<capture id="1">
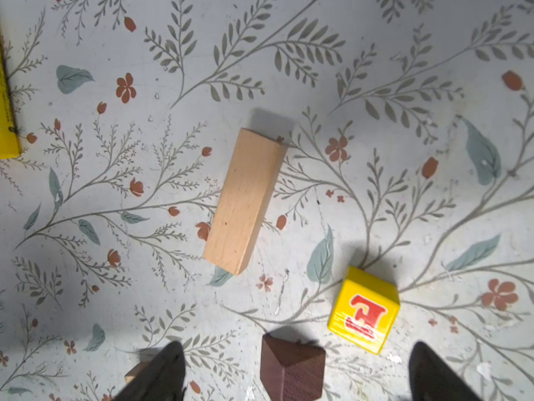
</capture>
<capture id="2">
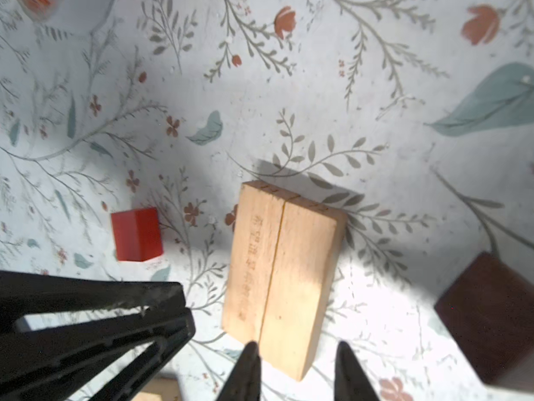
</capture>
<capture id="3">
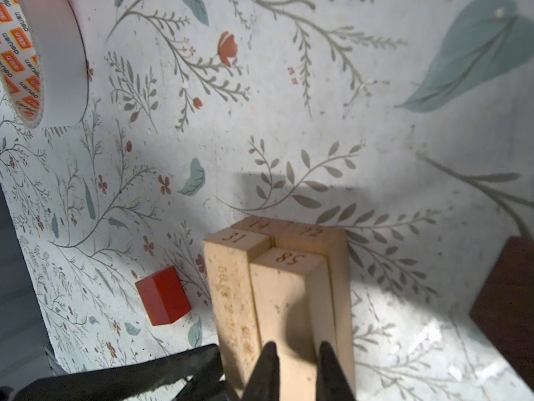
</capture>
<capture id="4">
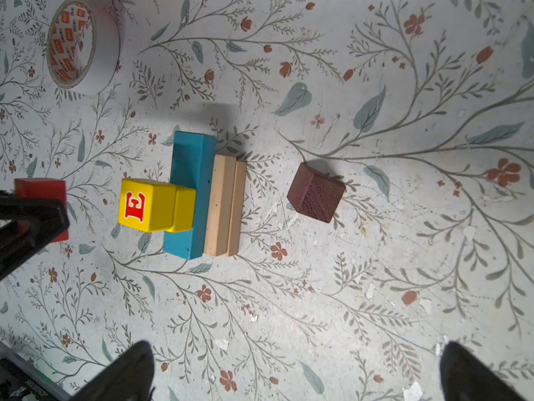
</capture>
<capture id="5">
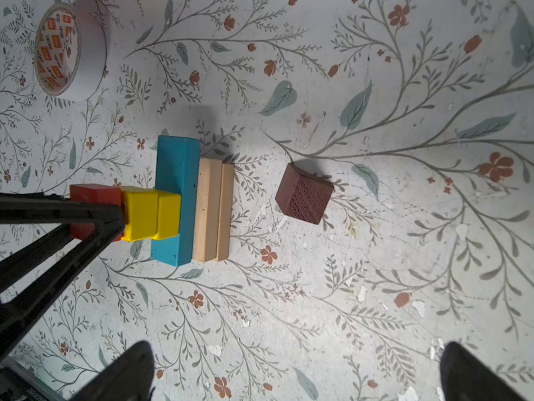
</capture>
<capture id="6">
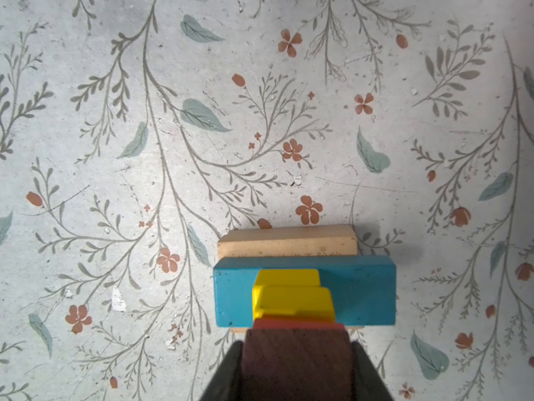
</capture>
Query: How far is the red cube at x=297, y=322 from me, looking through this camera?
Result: 0.095 m.
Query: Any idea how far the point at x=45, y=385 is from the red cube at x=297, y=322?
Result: 0.223 m.
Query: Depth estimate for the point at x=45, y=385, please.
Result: 0.222 m.
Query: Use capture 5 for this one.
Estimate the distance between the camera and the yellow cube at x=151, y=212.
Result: 0.199 m.
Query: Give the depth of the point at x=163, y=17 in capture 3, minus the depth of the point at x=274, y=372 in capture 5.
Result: -0.093 m.
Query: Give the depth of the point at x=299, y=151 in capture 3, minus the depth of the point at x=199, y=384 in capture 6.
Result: -0.094 m.
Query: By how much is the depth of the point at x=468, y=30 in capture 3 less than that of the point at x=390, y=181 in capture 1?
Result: 0.077 m.
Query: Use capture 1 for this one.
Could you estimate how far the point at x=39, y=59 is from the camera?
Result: 0.220 m.
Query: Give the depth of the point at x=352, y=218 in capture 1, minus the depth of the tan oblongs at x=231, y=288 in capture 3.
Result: 0.042 m.
